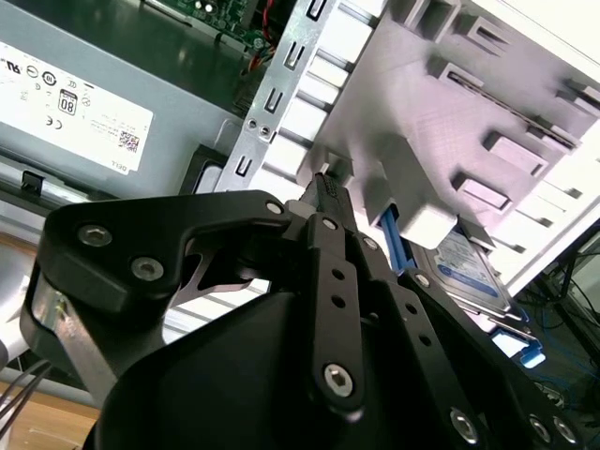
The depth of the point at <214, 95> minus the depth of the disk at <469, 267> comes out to -11.3 centimetres.
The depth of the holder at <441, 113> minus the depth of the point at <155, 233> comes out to 25.2 centimetres.
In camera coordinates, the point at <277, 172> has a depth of 37.8 centimetres.
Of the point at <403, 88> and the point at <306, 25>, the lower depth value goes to the point at <306, 25>.
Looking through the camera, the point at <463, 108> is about 33.1 centimetres away.
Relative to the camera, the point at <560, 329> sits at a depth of 158.2 centimetres.
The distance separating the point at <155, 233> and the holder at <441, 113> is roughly 31.5 centimetres.
